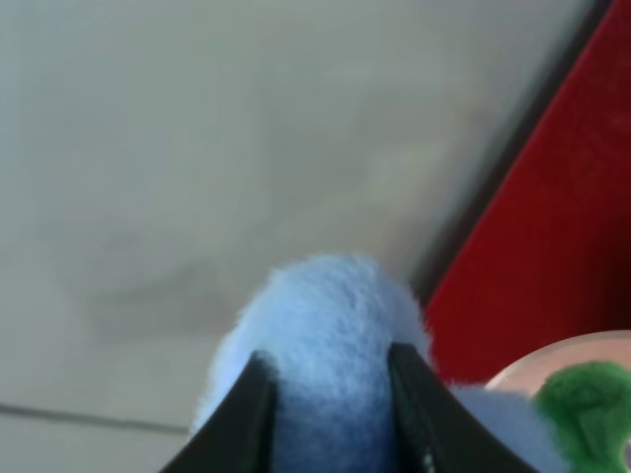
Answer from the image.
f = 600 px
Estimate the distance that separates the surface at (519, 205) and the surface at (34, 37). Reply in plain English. About 29.0cm.
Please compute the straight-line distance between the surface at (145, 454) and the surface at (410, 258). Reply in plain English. Straight line: 22.1cm.
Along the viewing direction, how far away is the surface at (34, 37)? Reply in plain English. About 32.3cm.
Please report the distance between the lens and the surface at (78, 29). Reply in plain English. 32.5cm from the camera.
